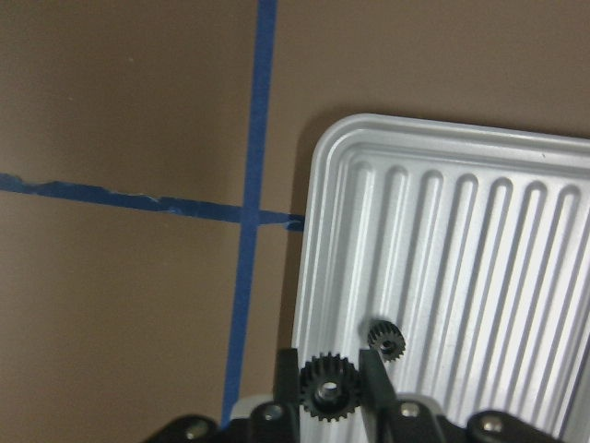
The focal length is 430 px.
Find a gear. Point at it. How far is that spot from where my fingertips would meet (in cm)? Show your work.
Where the fingertips would meet: pixel (328, 376), depth ≈ 16.0 cm
Gear: pixel (330, 380), depth ≈ 14.5 cm
Ahead = object depth − fingertip depth = 14.5 − 16.0 = -1.5 cm
Right of the fingertips ≈ 0.0 cm
Down from the fingertips ≈ -0.4 cm
Total distance = √(ahead² + right² + down²) = √((-1.5)² + 0.0² + (-0.4)²) = 1.6 cm
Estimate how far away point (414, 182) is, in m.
0.245
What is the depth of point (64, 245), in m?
0.254
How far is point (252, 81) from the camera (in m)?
0.232
